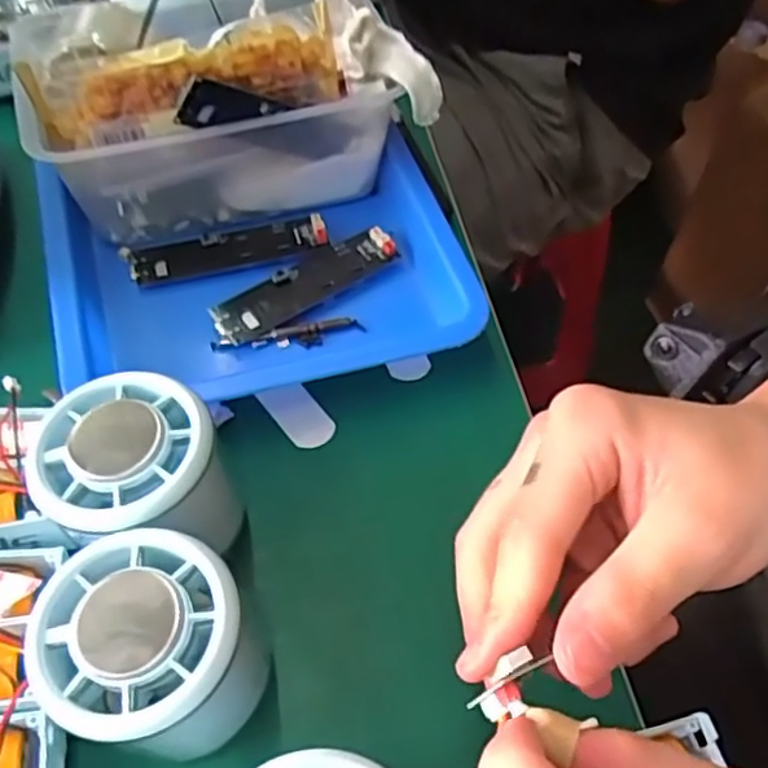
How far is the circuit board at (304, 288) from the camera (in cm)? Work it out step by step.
Opposite edges: (216, 336), (392, 235)
Actual size ≈ 9.2 cm
Apparent size = √((392 - 216)² + (336 - 235)²) = 203 px
Focal length ≈ 760 px
Depth = focal length × actual size / apparent size = 760 × 9.2 / 203 = 34.4 cm
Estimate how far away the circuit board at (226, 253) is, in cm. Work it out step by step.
Opposite edges: (129, 271), (327, 231)
Actual size ≈ 9.5 cm
Apparent size = √((327 - 129)² + (271 - 231)²) = 202 px
Depth = focal length × actual size / apparent size = 760 × 9.5 / 202 = 35.7 cm
